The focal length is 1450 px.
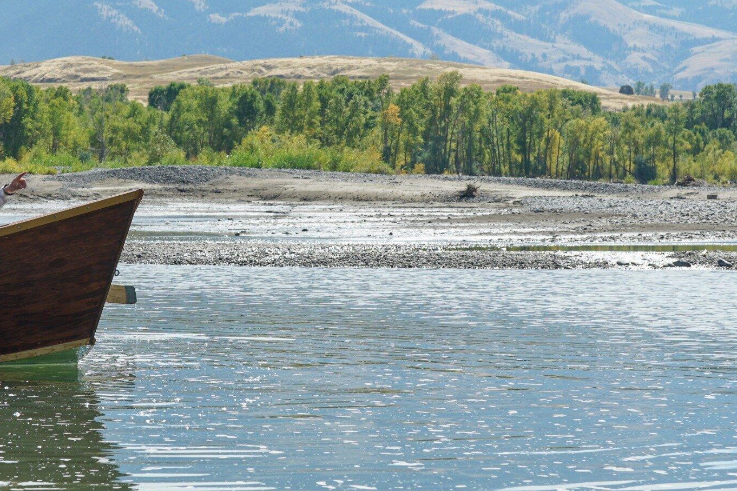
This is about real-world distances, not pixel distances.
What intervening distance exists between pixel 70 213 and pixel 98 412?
265cm

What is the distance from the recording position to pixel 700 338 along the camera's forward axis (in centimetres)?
2016

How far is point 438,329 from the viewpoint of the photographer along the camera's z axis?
67.1 feet

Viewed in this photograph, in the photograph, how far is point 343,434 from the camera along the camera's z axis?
42.2ft

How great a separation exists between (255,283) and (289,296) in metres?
2.25

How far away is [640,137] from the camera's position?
3175 inches

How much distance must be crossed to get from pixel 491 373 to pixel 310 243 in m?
21.7

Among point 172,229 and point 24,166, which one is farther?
point 24,166

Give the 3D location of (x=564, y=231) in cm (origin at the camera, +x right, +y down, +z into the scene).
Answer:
(577, -44, 4398)

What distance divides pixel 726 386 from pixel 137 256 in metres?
19.2

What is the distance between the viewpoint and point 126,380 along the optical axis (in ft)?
51.4

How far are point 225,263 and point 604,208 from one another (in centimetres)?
2658

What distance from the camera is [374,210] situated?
183ft

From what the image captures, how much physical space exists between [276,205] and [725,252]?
87.3 feet

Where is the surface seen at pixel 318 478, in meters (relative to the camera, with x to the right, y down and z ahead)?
(-0.38, 1.74, 11.01)

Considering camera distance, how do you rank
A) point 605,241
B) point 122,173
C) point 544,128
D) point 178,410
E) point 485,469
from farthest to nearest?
point 544,128
point 122,173
point 605,241
point 178,410
point 485,469

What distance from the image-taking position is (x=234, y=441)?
488 inches

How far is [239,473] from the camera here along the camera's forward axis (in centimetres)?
1111

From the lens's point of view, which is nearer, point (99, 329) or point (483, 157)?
point (99, 329)

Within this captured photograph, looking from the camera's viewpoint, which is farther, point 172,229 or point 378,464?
point 172,229

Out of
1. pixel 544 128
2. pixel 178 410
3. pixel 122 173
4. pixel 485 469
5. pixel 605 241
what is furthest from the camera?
pixel 544 128

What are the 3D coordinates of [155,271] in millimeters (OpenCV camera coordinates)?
(-4310, 530, 29152)

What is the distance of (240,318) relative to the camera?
21310 millimetres
